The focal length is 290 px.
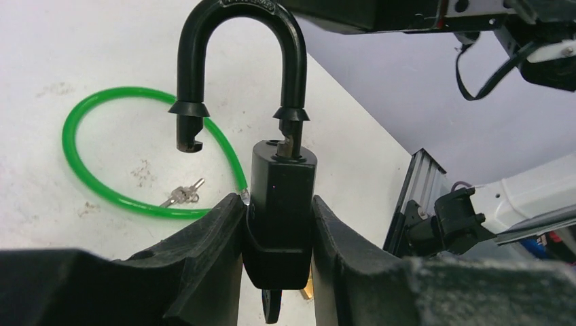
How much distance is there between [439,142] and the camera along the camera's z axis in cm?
73.8

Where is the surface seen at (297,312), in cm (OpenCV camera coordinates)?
(1.5, 18.6, 37.4)

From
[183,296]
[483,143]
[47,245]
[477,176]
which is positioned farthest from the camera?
[477,176]

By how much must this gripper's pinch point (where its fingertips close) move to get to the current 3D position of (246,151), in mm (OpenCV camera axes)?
(-57, -40, 312)

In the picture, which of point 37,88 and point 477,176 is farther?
point 477,176

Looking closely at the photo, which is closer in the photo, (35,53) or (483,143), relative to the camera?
(35,53)

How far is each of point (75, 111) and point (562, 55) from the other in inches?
18.28

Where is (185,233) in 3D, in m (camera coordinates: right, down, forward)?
(-0.032, 0.021, 0.093)

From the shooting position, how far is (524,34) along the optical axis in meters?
0.21

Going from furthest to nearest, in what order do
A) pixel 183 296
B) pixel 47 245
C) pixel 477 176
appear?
pixel 477 176 > pixel 47 245 > pixel 183 296

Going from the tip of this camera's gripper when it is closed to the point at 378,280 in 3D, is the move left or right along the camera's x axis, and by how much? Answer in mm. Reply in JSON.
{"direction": "right", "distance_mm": 19}

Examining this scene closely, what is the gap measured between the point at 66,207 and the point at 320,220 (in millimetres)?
305

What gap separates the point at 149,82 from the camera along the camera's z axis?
0.43m

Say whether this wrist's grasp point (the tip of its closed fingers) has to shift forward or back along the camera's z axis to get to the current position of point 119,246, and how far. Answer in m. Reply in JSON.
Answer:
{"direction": "forward", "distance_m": 0.156}

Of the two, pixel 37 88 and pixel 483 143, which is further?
pixel 483 143

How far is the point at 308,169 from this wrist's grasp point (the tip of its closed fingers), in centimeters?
5.2

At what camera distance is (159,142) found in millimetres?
389

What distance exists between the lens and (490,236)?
0.45 meters

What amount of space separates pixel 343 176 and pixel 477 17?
15.87 inches

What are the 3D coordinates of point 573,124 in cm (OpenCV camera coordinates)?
(58.5, -8.6, 59.2)

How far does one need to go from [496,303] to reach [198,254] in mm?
63

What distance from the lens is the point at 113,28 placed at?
1.444 feet

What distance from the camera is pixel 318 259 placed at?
0.314 ft

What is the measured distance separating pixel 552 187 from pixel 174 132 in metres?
0.51

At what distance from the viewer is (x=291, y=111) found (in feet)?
0.32

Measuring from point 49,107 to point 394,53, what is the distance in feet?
2.16

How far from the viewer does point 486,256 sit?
2.259 ft
